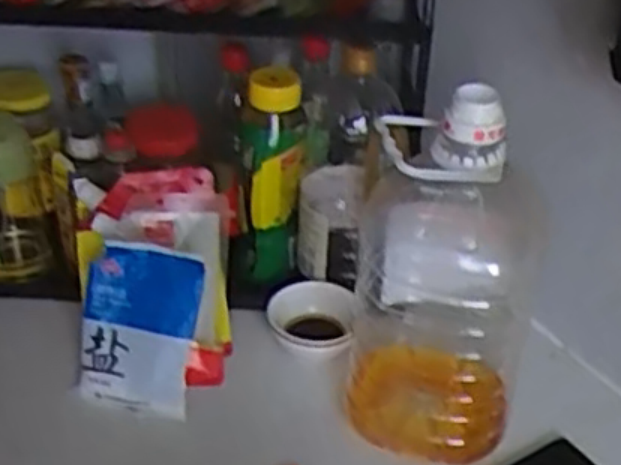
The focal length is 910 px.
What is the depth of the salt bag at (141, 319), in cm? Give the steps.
Edge pixels: (151, 245), (126, 409)
Actual span ~ 16.2 cm
Span in the image = sqrt((151 - 126)**2 + (409 - 245)**2) = 166 px
Depth = focal length * actual span / span in the image = 910 * 16.2 / 166 = 88.8 cm
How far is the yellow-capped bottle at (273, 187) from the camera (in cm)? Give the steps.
Edge pixels: (273, 65), (273, 283)
Actual span ~ 24.0 cm
Span in the image = 283 - 65 = 218 px
Depth = focal length * actual span / span in the image = 910 * 24.0 / 218 = 100.2 cm
